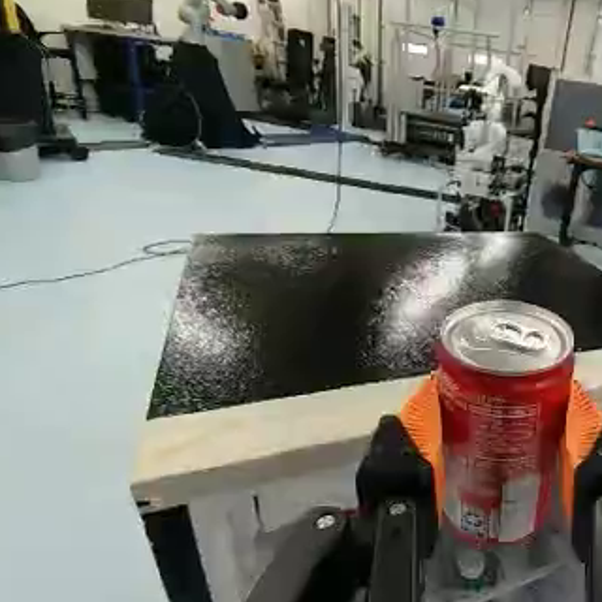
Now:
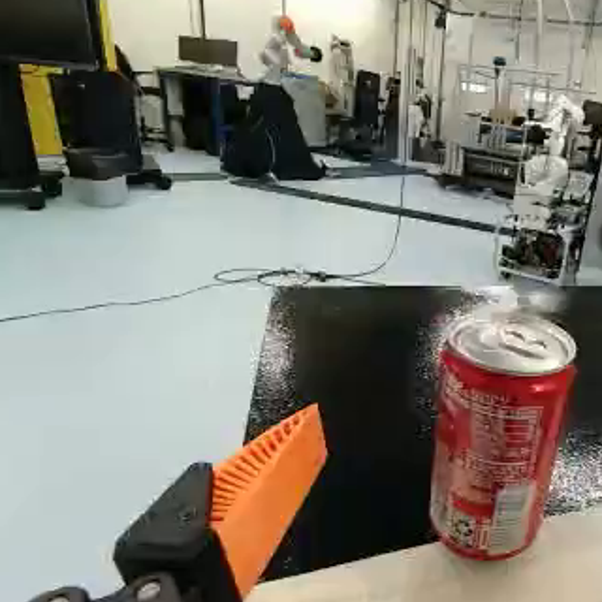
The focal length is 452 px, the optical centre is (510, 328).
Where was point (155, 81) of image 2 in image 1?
[63, 42]
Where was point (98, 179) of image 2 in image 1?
[7, 151]
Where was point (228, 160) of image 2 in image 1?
[150, 127]
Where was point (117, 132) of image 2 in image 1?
[24, 99]
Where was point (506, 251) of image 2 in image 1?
[449, 217]
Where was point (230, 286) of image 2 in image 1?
[162, 259]
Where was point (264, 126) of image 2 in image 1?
[187, 91]
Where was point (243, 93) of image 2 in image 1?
[162, 53]
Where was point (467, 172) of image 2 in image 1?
[411, 139]
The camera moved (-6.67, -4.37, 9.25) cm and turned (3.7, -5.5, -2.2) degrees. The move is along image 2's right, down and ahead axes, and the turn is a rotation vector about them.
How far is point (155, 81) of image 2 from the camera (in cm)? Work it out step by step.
Match in image 1: (63, 42)
Lens distortion: too large to triangulate
Depth ≈ 569.7 cm
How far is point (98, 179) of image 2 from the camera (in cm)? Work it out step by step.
Match in image 1: (7, 151)
Lens distortion: too large to triangulate
Depth ≈ 321.6 cm
